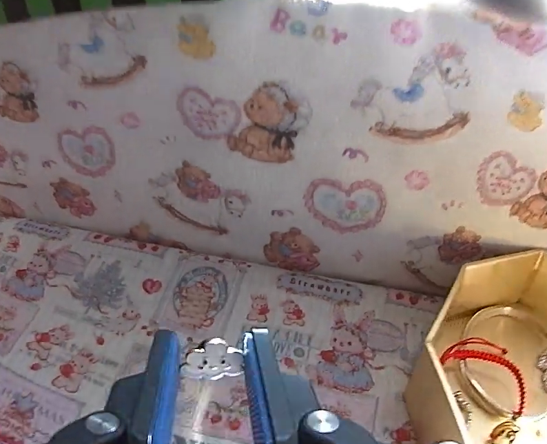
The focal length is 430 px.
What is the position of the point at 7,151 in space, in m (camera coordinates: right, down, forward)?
(-0.153, -0.043, 0.208)

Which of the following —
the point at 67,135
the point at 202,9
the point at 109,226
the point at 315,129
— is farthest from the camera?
the point at 109,226

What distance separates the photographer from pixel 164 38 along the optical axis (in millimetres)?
150

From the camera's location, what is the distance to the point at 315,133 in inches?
6.60

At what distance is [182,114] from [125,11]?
0.051 meters

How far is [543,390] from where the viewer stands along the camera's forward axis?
0.518 feet

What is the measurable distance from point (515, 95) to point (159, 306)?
0.611 feet

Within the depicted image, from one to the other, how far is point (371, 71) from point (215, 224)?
0.111m

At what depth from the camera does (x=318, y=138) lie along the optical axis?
0.169 meters

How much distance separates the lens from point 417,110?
152mm

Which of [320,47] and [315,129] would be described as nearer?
[320,47]

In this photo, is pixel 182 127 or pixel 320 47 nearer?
pixel 320 47

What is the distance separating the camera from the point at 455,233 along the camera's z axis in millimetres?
185

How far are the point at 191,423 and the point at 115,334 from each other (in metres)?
0.060

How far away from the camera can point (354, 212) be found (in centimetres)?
18.7

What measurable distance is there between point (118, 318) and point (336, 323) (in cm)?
10.7

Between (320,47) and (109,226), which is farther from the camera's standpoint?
(109,226)

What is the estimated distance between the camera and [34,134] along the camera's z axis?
19.7cm

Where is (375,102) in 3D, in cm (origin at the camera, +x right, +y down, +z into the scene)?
(4.0, -4.5, 15.4)

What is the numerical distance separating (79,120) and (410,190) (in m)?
0.158

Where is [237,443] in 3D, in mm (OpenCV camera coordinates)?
(-12, 87, 149)

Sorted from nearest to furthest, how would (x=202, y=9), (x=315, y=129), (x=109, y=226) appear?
1. (x=202, y=9)
2. (x=315, y=129)
3. (x=109, y=226)

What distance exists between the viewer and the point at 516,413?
0.147 meters
